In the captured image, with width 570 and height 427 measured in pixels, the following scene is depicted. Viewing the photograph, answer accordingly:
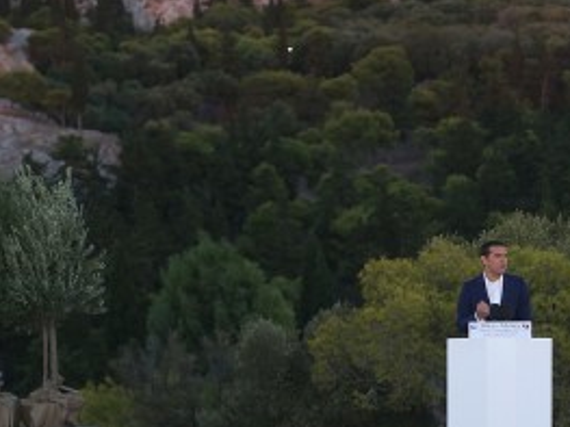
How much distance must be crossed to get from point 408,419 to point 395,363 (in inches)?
58.3

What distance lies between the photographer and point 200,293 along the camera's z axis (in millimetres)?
67962

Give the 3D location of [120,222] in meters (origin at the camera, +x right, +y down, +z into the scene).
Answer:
(-4.24, 0.22, 77.86)

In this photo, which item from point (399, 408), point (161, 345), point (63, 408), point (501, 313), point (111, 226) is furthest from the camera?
point (111, 226)

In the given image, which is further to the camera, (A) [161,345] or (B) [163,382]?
(A) [161,345]

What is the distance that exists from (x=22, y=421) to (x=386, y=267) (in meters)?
18.7

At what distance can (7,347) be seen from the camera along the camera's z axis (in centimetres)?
6946

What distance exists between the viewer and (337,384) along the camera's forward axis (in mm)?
44721

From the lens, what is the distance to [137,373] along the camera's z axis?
56.0m

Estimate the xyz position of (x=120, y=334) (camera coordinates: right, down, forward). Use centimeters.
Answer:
(-361, 266, 6629)

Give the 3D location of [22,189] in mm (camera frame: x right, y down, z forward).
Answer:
(-2671, -244, 30831)

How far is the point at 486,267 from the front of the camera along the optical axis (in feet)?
74.2

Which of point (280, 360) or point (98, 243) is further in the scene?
point (98, 243)

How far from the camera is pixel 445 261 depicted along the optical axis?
152 ft

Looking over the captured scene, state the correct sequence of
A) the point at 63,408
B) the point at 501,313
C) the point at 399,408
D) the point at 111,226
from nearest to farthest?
the point at 501,313, the point at 63,408, the point at 399,408, the point at 111,226

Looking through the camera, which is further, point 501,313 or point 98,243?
point 98,243

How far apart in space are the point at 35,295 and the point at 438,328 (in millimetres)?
14711

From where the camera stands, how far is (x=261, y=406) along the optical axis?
45676mm

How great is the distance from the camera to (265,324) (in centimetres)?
4776

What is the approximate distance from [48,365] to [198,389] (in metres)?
18.1

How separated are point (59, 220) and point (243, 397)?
16121 millimetres

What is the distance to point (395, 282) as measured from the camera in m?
46.3

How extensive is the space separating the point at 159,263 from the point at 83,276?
45137mm
